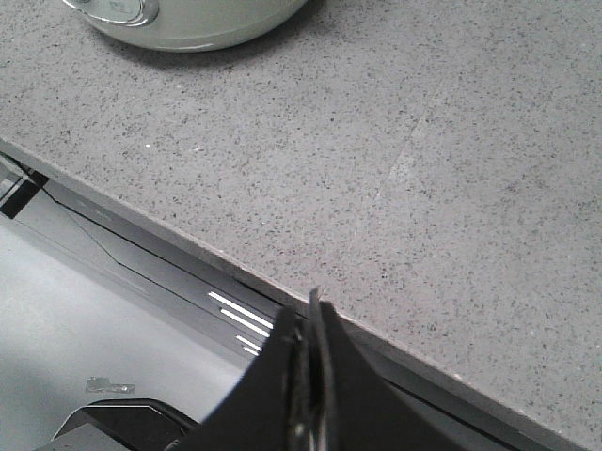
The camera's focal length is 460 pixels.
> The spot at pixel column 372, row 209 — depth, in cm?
~33.7 cm
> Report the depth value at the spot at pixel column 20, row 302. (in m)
~1.216 m
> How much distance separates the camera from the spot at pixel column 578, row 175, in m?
~0.347 m
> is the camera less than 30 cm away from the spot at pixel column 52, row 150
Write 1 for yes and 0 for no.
0
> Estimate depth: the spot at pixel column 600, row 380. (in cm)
~28.0 cm
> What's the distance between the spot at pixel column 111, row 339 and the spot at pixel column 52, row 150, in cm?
~92.3 cm
